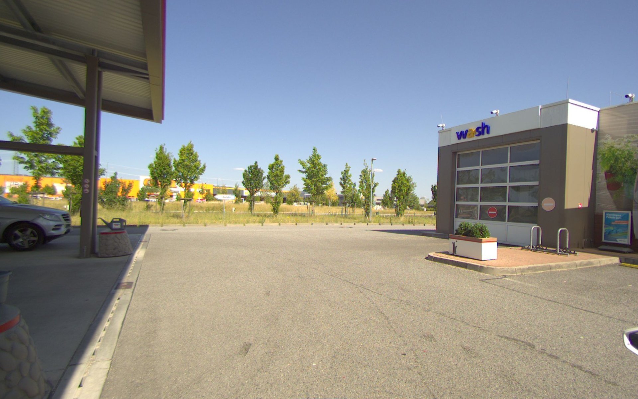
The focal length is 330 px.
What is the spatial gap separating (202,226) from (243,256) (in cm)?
950

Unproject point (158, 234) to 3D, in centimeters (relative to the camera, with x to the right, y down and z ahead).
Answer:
(-635, 122, 1275)

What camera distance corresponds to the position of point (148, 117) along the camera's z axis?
13409 mm

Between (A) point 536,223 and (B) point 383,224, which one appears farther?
(B) point 383,224

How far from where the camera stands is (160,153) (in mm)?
26776

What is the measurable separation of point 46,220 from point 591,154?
16.6m

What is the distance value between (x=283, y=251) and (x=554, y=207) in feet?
27.7

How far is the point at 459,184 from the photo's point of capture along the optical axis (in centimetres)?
1369

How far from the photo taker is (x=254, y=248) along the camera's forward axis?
946 centimetres

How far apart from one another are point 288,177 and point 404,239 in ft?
54.5

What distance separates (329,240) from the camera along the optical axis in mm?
11544

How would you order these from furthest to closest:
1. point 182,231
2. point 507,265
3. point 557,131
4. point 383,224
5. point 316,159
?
point 316,159 → point 383,224 → point 182,231 → point 557,131 → point 507,265

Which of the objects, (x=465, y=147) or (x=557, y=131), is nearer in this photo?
(x=557, y=131)

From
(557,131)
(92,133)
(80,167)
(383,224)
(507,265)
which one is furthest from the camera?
(383,224)

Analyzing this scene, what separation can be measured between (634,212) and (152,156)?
29.7 m

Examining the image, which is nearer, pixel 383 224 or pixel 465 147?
pixel 465 147

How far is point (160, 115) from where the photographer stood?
13.5 m

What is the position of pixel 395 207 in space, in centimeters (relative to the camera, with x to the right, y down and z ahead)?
(814, 62, 3567)

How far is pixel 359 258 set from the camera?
8156 millimetres

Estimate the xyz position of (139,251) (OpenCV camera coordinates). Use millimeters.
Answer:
(-4863, 1267, 8718)

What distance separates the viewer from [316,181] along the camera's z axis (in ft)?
101

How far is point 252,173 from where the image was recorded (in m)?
32.7

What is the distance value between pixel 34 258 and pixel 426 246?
33.7ft
